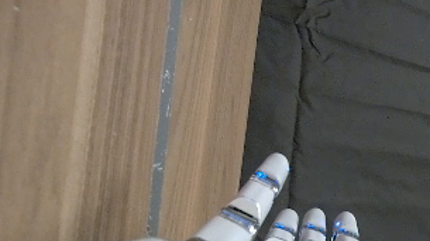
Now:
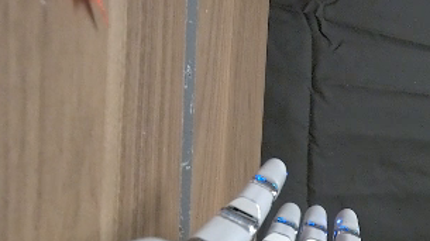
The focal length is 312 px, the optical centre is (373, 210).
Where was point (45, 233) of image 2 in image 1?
[1, 226]
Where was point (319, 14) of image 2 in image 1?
[310, 26]
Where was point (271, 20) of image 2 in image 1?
[262, 28]
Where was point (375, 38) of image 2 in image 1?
[364, 53]
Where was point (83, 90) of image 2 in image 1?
[52, 92]
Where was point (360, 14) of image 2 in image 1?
[350, 29]
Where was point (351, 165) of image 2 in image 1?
[334, 175]
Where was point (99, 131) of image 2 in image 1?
[66, 131]
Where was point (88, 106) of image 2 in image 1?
[56, 106]
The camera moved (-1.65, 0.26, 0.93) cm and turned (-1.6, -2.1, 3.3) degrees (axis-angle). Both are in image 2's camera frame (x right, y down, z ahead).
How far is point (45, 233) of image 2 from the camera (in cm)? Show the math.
Match in image 1: (1, 226)
Lens distortion: small
With the camera's turn undone = (1, 226) rotated by (1.6, 2.1, -3.3) degrees = (29, 237)
Disparity in x = 29 − 45 = -16 px
Pixels from centre = 29 − 373 = -344 px
Depth = (focal length × move right − pixels from centre × move ahead) / disparity = (312 × (-1.65) − (-344) × 0.93) / (-16) = (-514.8 − (-319.92)) / (-16) = -194.88 / (-16) = 12.2 cm
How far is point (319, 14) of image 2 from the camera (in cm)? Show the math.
Match in image 1: (310, 26)
Lens distortion: small, but non-square pixels can throw off triangulation
Estimated depth ≈ 57.7 cm
